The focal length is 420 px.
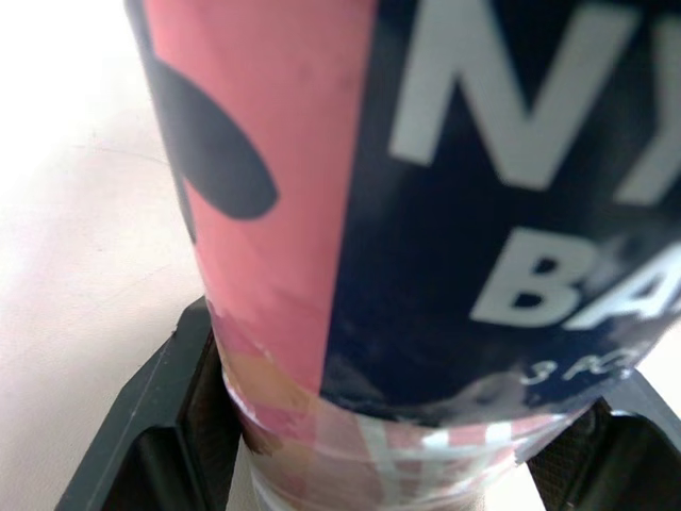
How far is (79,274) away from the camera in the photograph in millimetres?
114

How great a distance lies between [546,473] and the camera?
71 mm

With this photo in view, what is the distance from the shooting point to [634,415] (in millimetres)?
58

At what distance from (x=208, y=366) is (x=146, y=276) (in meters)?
0.063

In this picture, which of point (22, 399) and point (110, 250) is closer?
point (22, 399)

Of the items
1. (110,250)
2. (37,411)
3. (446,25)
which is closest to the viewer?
(446,25)

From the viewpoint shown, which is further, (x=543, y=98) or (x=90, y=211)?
(x=90, y=211)

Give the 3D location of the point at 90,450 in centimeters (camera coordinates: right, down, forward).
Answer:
(-3.4, 2.7, 5.7)

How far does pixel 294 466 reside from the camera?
0.209 feet

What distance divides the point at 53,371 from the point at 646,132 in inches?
4.72

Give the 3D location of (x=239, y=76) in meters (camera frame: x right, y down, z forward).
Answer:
(-0.009, -0.016, 0.037)

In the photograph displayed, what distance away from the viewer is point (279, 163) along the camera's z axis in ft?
0.130

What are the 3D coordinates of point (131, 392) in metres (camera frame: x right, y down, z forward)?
(-0.031, 0.020, 0.062)

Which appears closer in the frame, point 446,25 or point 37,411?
point 446,25

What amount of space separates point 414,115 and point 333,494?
0.187 ft

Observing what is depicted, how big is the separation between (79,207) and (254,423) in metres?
0.101

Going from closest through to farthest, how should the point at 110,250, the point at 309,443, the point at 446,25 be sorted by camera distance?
the point at 446,25 < the point at 309,443 < the point at 110,250

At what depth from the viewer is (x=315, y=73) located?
3.4 centimetres

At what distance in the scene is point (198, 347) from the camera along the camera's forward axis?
6.7 cm

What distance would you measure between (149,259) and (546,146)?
0.112 m

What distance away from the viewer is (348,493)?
0.062 m

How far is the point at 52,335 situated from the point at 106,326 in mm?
12

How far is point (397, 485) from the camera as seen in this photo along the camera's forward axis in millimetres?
60
